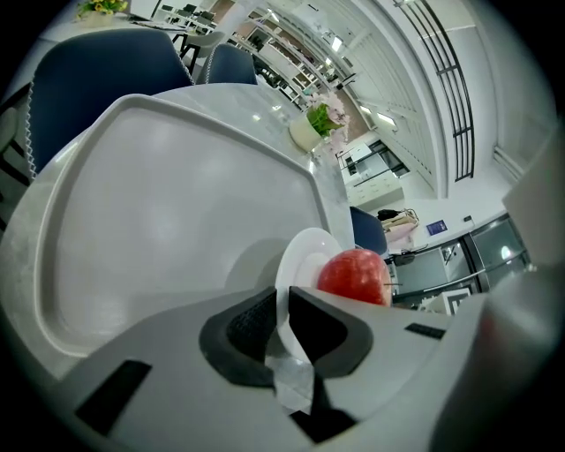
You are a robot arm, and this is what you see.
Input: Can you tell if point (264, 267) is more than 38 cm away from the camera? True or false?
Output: False.
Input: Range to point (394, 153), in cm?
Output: Somewhere near 418.0 cm.
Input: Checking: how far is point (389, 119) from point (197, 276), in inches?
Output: roughly 203.4 in
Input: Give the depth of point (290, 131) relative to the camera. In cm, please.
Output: Point (290, 131) sits about 40.4 cm away.
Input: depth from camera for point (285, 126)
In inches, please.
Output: Roughly 16.2 in from the viewpoint.
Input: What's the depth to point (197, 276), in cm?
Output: Looks like 10.0 cm.
